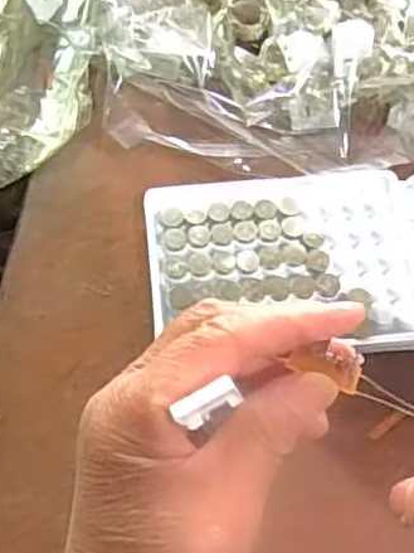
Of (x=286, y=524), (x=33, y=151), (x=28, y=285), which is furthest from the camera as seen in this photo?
(x=33, y=151)

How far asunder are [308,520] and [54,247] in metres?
0.184

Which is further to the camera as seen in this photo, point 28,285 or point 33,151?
point 33,151

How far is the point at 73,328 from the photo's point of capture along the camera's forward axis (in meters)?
0.368

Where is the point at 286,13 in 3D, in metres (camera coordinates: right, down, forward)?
(0.045, -0.151, 0.418)

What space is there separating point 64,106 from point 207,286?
0.155 m

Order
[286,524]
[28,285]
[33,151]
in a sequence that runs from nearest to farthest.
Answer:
[286,524]
[28,285]
[33,151]

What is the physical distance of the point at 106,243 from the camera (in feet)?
1.280

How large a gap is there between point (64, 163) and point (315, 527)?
0.233m

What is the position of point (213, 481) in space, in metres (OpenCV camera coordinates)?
(0.002, 0.059, 0.215)

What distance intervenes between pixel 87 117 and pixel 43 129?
2.6 cm

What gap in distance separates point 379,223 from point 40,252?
17.5 cm

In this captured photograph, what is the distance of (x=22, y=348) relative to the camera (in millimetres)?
362

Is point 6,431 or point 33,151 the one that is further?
point 33,151

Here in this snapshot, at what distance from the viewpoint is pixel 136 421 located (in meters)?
0.212

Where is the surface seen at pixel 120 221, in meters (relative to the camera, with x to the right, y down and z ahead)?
(-0.047, -0.030, 0.398)

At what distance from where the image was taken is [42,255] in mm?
385

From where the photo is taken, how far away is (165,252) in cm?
35.9

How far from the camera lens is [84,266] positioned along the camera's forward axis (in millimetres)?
382

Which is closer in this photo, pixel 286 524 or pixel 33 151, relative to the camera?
pixel 286 524

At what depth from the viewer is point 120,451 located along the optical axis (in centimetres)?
21.1

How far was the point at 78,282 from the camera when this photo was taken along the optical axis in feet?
1.241

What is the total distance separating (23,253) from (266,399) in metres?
0.200
